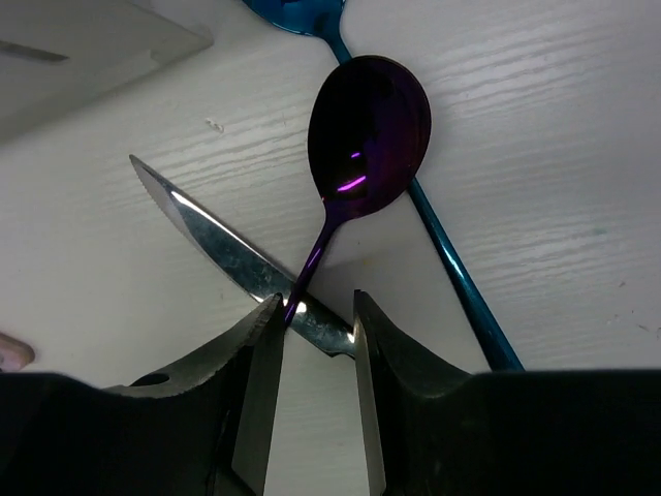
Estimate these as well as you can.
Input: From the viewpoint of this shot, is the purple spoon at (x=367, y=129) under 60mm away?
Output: no
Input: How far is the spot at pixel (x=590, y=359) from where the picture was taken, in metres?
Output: 0.152m.
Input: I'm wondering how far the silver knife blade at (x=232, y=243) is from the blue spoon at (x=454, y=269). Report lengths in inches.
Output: About 3.4in apart.
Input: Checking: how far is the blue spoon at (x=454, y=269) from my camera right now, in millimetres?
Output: I'd say 150mm.
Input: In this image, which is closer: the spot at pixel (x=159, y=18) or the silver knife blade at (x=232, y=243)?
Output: Closer: the spot at pixel (x=159, y=18)
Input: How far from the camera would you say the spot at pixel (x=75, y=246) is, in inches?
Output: Its depth is about 6.9in.
